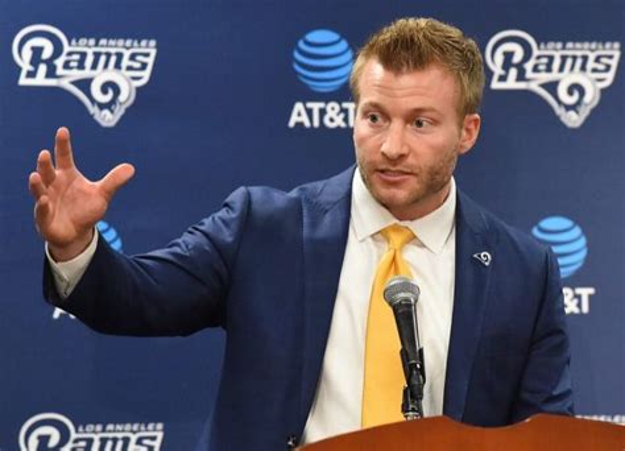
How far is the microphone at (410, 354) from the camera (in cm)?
496.9
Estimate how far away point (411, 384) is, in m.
4.867
